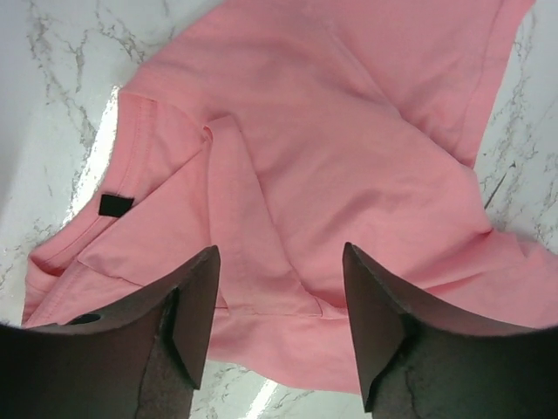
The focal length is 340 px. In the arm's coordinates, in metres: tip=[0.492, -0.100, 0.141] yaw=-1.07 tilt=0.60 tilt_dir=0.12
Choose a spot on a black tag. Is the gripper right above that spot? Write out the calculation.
Black tag: at (113, 205)
Spot straight below the gripper: (241, 184)
Offset right in the image ≈ -0.093 m
Offset up in the image ≈ -0.009 m
Image right, in the arm's axes = (cos(yaw), sin(yaw)) = (cos(-1.07), sin(-1.07)) = (0.480, -0.877)
Image up, in the arm's axes = (-sin(yaw), cos(yaw)) = (0.877, 0.480)
Move = offset right · image right + offset up · image up = -0.093 · (0.480, -0.877) + (-0.009) · (0.877, 0.480) = (-0.053, 0.077) m
New position = tip + move = (0.492, -0.100) + (-0.053, 0.077) = (0.439, -0.023) m
Distance to move = √((-0.053)² + 0.077²) = 0.093 m
Lined up (within 0.02 m)? 0.093 ≥ 0.02, so no
